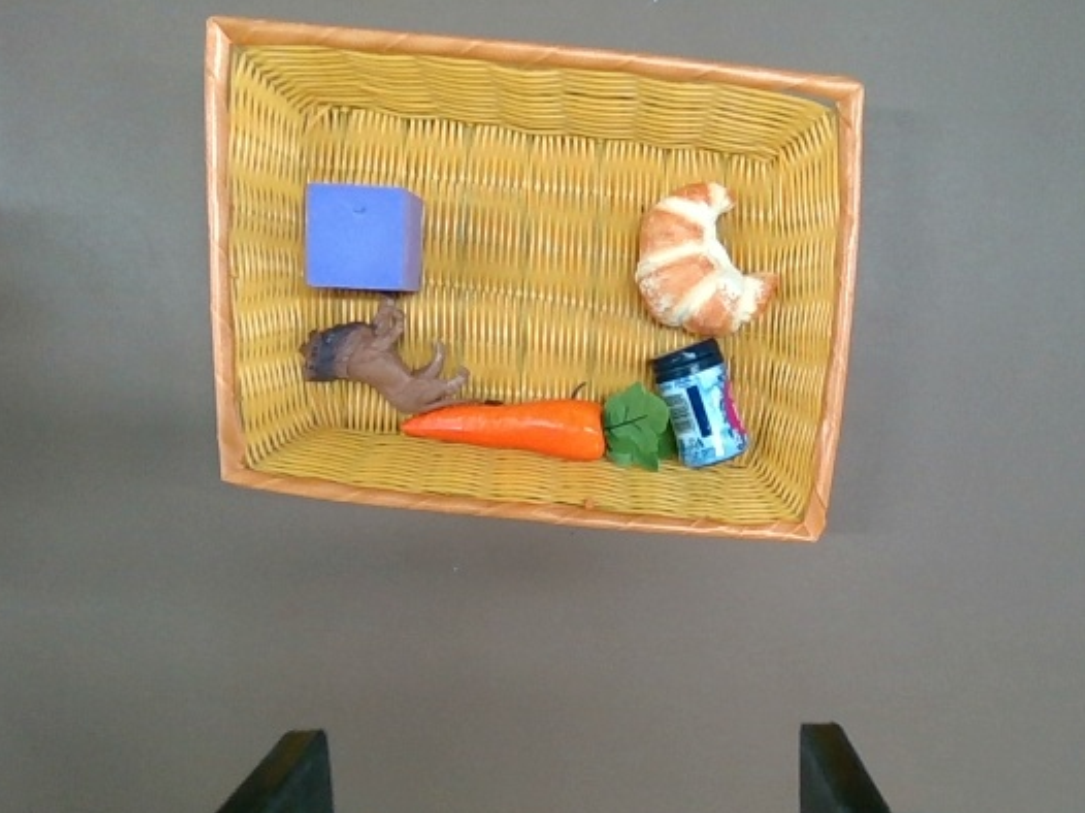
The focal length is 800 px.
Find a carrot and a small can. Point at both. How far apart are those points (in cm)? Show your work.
Carrot: pixel (560, 428), depth ≈ 53.5 cm
Small can: pixel (692, 380), depth ≈ 51.8 cm
Difference across the image ≈ 9.2 cm
Depth difference = 53.5 − 51.8 = 1.7 cm
Total distance = √(difference across the image² + depth difference²) = √(9.2² + 1.7²) = 9.4 cm
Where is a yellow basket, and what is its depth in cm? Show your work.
Pixel: (537, 149)
Edge pixels: (210, 254), (849, 311)
Size in the image = √((849 − 210)² + (311 − 254)²) = 642 px
True size ≈ 39.4 cm
Depth = focal length × true size ÷ size in the image = 800 × 39.4 ÷ 642 = 49.1 cm
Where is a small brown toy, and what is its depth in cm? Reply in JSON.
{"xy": [353, 351], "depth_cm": 53.2}
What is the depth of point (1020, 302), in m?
0.554
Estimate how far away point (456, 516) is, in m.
0.581
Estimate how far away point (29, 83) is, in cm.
53.5
